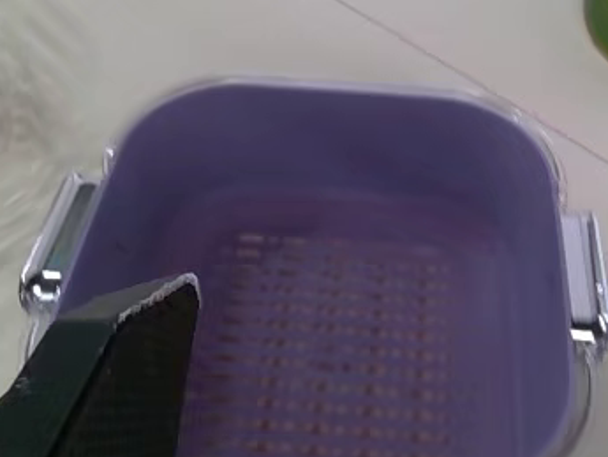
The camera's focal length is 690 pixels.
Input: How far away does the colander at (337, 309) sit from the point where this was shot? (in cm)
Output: ~26.1 cm
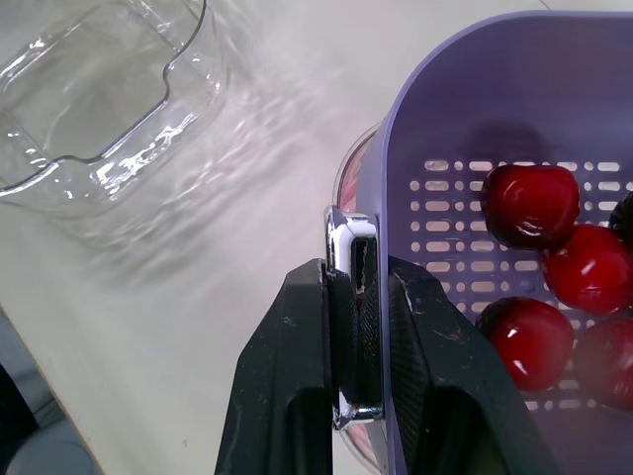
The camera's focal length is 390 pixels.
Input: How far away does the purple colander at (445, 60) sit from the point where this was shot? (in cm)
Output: ~8.8 cm
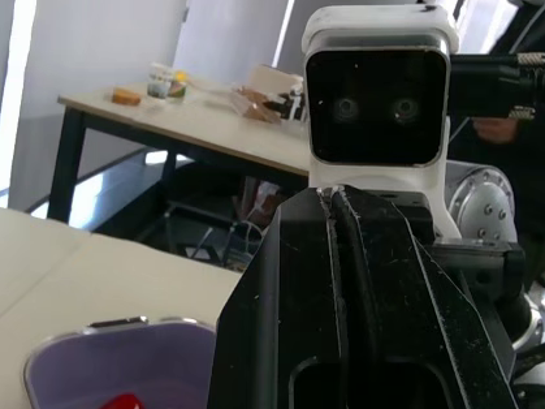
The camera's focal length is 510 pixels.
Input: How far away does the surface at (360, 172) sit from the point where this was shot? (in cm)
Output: ~16.7 cm
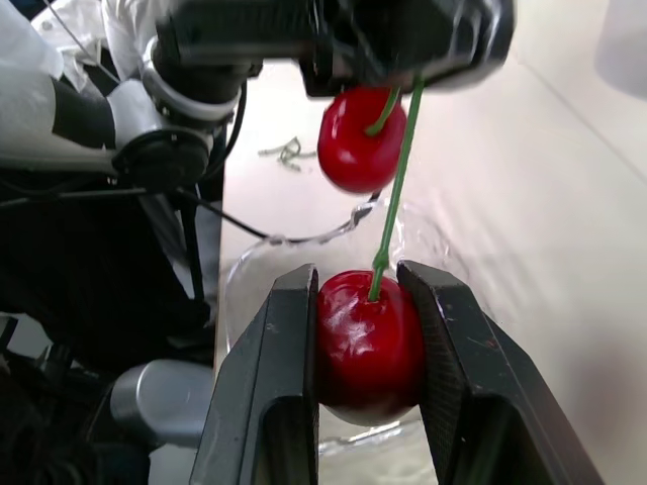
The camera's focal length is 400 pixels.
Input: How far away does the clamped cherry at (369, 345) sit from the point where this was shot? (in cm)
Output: ~7.4 cm
